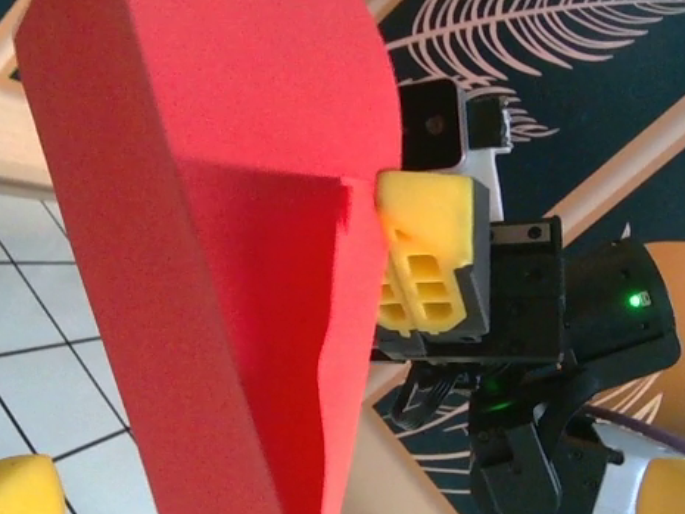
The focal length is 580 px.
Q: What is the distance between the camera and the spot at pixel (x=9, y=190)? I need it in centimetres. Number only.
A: 64.2
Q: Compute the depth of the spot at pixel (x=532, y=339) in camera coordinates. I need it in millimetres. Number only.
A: 222
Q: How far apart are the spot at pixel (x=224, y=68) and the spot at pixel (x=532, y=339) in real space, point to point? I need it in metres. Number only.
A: 0.151
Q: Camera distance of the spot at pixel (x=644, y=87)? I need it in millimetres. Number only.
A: 640
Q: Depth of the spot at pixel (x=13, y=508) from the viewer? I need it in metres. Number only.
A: 0.081
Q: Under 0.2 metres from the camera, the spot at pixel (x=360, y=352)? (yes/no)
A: yes
